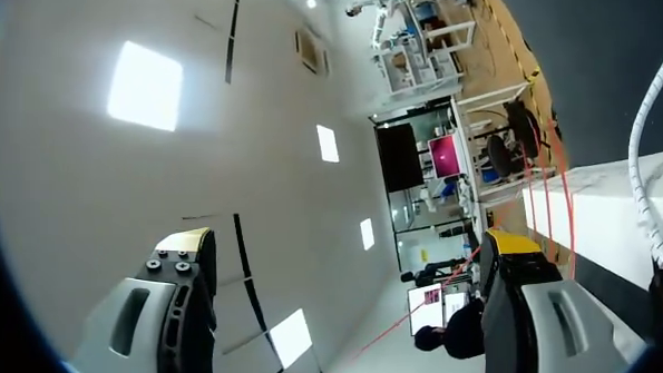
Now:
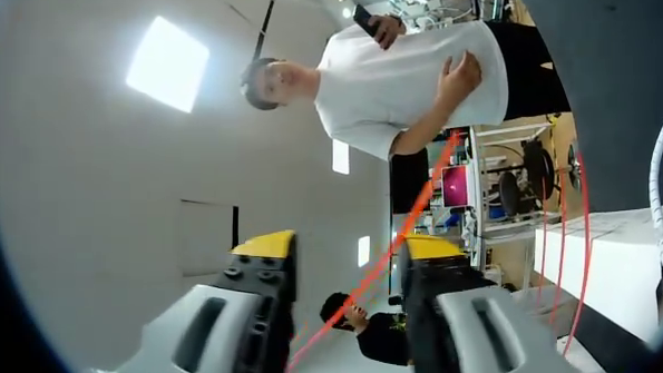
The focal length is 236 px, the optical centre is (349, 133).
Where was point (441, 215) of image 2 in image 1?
[436, 186]
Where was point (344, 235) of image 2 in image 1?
[345, 222]
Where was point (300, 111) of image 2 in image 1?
[280, 107]
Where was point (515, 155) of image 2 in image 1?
[499, 117]
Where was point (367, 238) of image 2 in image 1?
[368, 221]
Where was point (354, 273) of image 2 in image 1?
[362, 256]
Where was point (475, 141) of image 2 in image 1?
[457, 110]
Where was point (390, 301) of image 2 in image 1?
[403, 278]
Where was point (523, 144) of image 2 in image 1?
[505, 105]
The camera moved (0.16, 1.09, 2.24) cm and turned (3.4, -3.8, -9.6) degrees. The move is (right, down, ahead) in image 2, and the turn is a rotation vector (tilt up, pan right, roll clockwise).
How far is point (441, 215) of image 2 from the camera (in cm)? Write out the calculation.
In image 1: (436, 186)
Lens distortion: too large to triangulate
Estimated depth: about 305.6 cm
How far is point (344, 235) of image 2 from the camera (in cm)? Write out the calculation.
In image 1: (345, 222)
Lens distortion: too large to triangulate
Estimated depth: about 376.0 cm
